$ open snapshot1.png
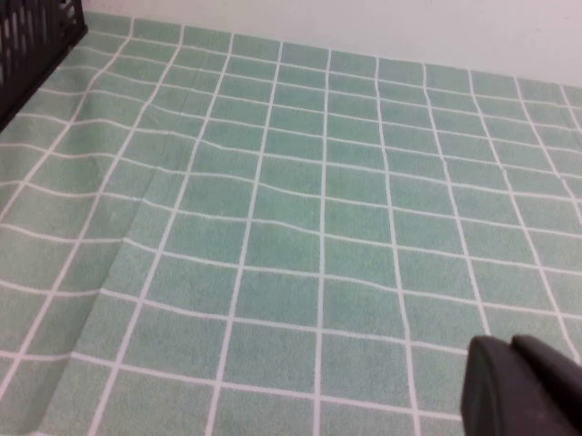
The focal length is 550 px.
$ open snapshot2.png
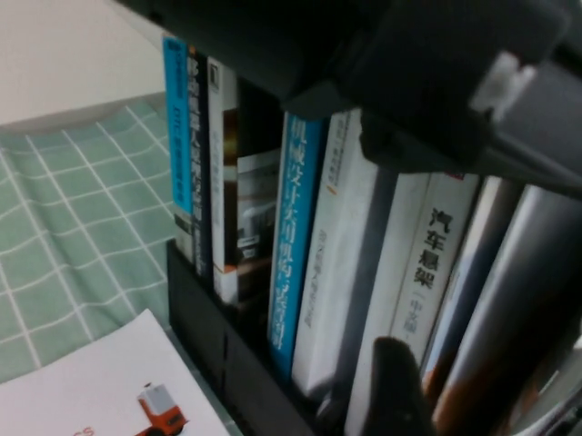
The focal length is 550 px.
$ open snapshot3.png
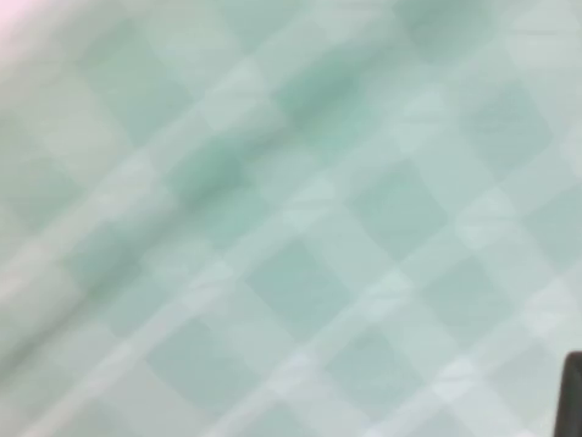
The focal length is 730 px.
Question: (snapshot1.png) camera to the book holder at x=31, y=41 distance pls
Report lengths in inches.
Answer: 15.7 inches

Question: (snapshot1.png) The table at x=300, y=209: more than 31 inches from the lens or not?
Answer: no

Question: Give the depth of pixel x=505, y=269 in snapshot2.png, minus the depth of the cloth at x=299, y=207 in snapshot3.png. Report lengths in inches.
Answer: -2.3 inches

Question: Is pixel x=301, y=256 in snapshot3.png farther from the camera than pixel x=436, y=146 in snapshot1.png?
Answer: no

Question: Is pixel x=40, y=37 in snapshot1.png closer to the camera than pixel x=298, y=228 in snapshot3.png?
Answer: no

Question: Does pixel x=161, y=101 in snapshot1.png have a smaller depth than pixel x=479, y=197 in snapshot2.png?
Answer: no

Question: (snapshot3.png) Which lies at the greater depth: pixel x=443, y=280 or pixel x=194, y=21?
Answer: pixel x=443, y=280

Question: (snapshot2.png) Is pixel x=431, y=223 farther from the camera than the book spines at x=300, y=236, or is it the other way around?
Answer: the book spines at x=300, y=236

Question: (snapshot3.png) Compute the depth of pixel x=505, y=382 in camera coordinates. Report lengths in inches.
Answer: 11.3 inches

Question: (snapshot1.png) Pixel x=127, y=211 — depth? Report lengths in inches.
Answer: 13.0 inches

